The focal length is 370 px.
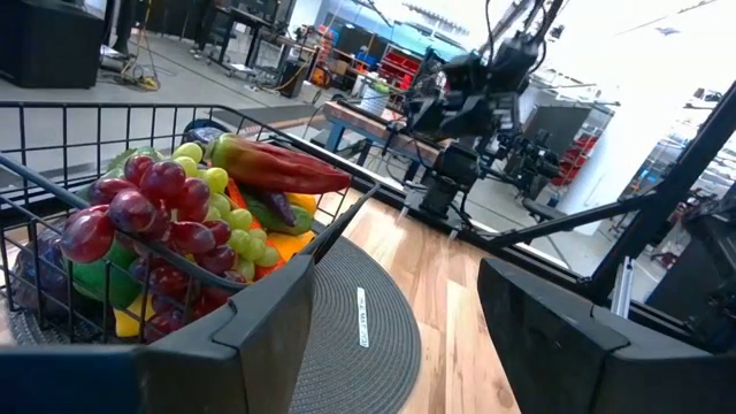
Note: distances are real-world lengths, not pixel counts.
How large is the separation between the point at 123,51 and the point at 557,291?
4337 mm

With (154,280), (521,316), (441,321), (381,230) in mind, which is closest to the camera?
(521,316)

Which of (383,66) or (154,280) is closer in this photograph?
(154,280)

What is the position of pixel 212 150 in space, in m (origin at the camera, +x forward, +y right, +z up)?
(0.318, -0.136, 0.052)

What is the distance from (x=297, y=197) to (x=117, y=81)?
3.592 m

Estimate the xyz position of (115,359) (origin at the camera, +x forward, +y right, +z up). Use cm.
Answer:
(3.4, -2.4, -1.4)

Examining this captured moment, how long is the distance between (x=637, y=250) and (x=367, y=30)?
4.395m

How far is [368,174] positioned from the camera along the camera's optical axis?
31.86 inches

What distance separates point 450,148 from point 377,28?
422.2cm

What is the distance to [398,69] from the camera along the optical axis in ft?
14.411

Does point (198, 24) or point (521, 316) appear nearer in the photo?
point (521, 316)

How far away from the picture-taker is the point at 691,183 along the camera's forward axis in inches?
24.05

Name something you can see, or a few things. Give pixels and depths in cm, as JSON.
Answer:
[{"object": "red pepper", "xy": [282, 167], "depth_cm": 33.9}]

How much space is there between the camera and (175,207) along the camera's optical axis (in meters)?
0.186

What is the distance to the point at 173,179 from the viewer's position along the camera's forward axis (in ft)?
0.586

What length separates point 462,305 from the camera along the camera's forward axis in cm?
51.0

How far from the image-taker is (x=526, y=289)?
0.083m

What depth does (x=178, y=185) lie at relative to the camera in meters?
0.181
